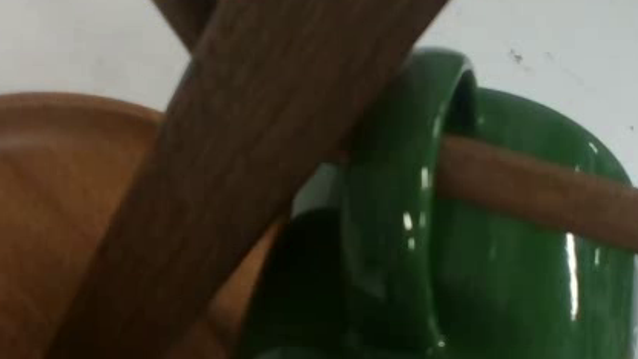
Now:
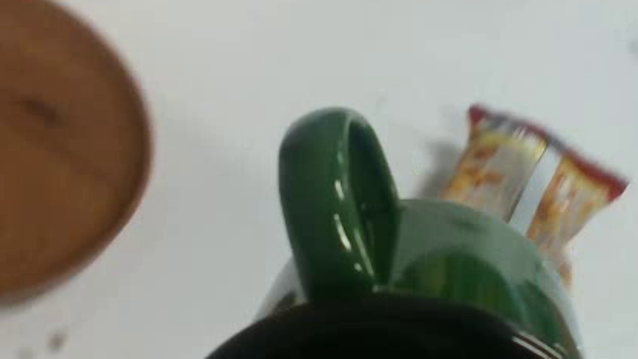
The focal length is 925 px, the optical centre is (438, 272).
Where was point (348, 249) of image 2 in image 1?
moved
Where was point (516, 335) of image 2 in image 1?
moved
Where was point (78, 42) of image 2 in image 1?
hidden
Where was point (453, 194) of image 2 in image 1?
out of view
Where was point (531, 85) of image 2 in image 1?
out of view
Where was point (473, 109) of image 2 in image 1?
out of view
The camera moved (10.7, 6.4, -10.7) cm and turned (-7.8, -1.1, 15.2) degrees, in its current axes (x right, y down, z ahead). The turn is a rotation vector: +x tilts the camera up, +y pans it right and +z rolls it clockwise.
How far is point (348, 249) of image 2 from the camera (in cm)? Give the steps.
Match in image 1: it moved, so can't triangulate
Estimated depth ~ 13.9 cm
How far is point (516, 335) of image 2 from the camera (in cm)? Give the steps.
Match in image 1: it moved, so can't triangulate
Estimated depth ~ 14.3 cm
